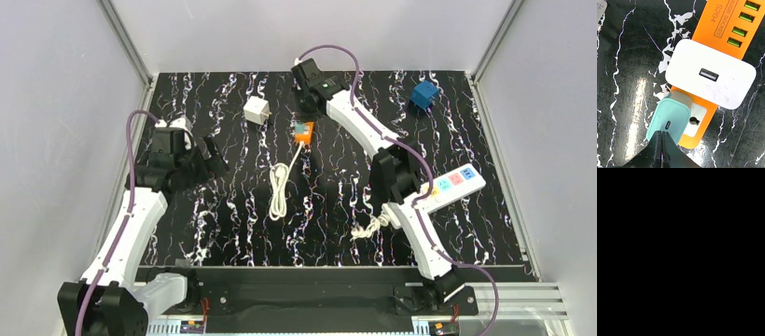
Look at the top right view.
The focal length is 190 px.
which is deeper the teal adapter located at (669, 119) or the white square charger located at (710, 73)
the teal adapter

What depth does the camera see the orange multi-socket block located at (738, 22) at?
roughly 0.158 meters

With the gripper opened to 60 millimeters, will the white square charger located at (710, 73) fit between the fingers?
yes

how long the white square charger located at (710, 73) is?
roughly 0.054 meters

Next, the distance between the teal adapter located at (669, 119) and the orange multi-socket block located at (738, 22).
roughly 0.101 meters

